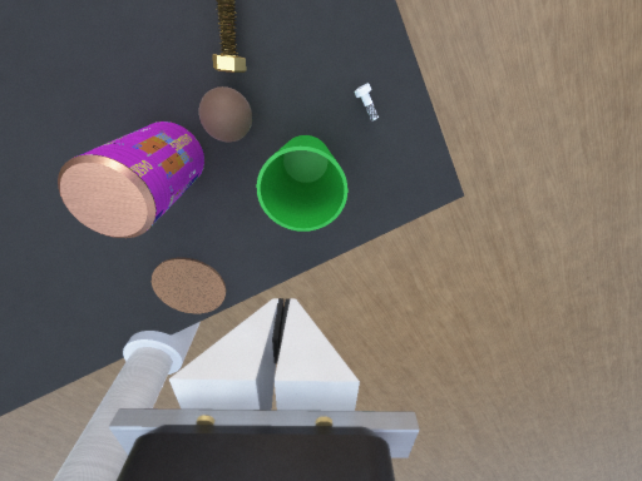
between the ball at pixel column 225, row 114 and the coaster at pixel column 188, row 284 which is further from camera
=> the coaster
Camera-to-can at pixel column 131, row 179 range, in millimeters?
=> around 204 millimetres
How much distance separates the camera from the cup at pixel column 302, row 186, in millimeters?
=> around 324 millimetres
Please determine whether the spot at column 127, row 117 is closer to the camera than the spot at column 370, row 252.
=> yep
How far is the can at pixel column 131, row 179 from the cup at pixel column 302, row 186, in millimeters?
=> around 164 millimetres
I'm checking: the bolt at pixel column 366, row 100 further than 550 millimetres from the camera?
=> nope
